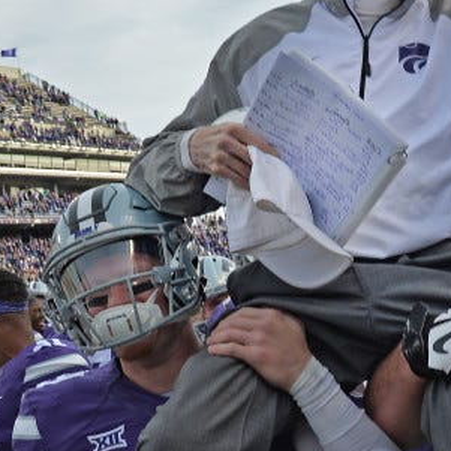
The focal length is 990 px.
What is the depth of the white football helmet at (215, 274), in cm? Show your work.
Edge pixels: (213, 254), (213, 298)
True span ~ 30.3 cm
Apparent span = 298 - 254 = 44 px
Depth = focal length * true span / apparent span = 990 * 30.3 / 44 = 681.8 cm
